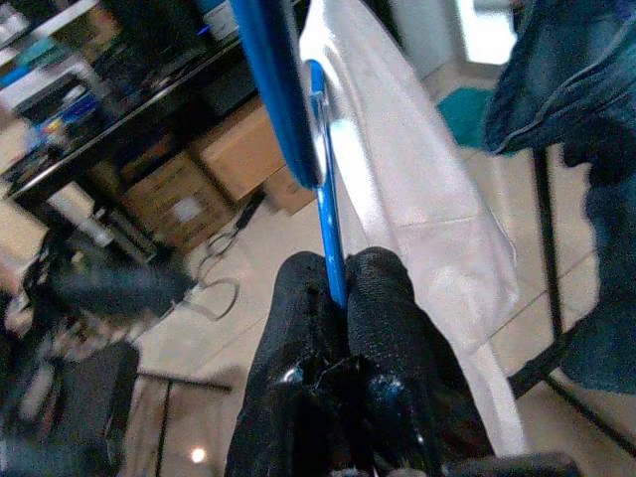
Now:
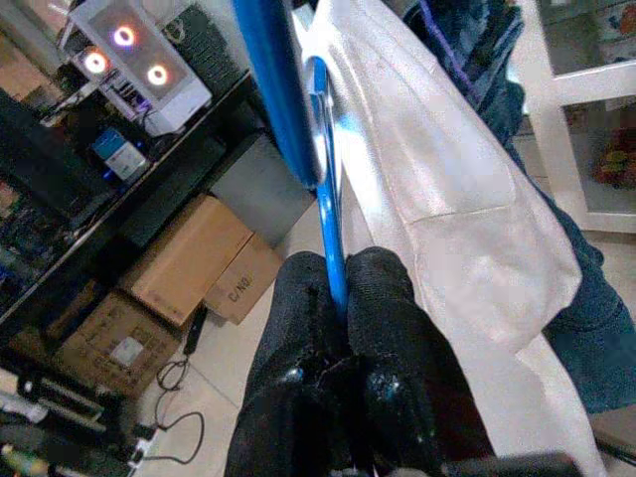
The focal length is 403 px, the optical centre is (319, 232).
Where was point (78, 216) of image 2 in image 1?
[168, 65]
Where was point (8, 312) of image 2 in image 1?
[93, 141]
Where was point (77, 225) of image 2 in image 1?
[165, 74]
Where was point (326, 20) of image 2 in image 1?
moved
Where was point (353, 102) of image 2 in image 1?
moved
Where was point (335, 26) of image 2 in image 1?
moved
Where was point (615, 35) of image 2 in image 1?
out of view
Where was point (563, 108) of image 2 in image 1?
out of view
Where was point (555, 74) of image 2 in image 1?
out of view
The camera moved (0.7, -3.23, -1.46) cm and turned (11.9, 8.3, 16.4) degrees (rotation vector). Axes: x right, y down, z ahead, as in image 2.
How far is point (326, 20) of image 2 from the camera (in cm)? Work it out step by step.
Match in image 1: it moved, so can't triangulate
Depth by eye ≈ 16.3 cm
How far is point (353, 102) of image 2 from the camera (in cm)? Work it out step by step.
Match in image 1: it moved, so can't triangulate
Depth by eye ≈ 14.8 cm
